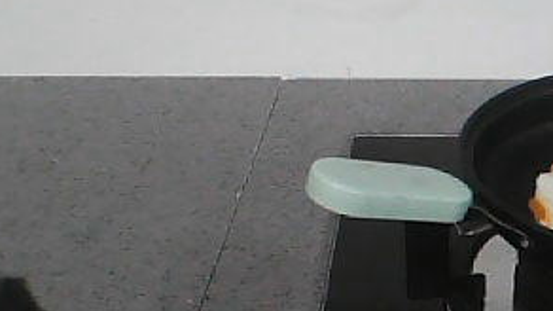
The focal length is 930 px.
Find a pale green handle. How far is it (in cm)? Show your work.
Location: (372, 190)
Edges: (307, 183), (470, 200)
Apparent size = √((470 − 307)² + (200 − 183)²) = 164 px
Actual size ≈ 6.2 cm
Depth = focal length × actual size ÷ apparent size = 930 × 6.2 ÷ 164 = 35.2 cm
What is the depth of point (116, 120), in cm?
63.6
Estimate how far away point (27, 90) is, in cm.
68.1
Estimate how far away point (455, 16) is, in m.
0.668
